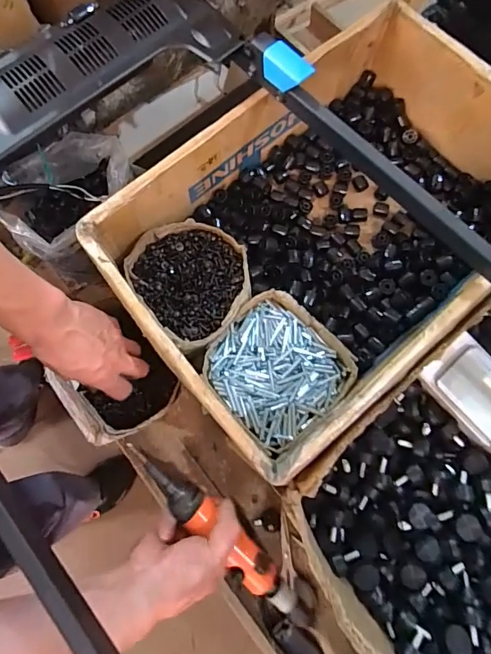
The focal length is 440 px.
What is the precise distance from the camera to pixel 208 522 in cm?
51.9

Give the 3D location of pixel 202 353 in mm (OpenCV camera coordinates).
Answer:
(-55, 23, 548)

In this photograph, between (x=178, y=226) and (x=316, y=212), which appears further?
(x=316, y=212)

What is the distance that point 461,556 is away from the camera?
1.811 ft

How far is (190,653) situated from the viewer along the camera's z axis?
1.288 m

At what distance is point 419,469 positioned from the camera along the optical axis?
56.0 centimetres

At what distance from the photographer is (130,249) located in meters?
0.562

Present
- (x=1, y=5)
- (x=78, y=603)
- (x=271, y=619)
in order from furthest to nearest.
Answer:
(x=271, y=619) → (x=1, y=5) → (x=78, y=603)

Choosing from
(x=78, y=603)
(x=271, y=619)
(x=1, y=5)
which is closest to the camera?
(x=78, y=603)

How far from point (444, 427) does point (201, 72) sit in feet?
2.417

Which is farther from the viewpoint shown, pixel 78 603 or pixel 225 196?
pixel 225 196

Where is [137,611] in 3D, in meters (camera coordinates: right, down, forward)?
(-0.101, 0.251, 0.446)

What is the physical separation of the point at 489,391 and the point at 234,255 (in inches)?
13.82

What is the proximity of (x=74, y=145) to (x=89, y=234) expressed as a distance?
0.140 meters

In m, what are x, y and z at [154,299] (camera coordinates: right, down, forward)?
(-0.120, -0.043, 0.567)

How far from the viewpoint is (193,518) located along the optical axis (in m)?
0.521

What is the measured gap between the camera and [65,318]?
0.478m

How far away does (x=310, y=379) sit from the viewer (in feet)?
1.825

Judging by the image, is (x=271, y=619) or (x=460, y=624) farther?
(x=271, y=619)

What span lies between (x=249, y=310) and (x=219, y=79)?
1.738 ft

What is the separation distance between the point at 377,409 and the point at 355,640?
0.203 m

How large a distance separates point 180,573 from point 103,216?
374mm

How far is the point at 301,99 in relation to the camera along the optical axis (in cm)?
45.1
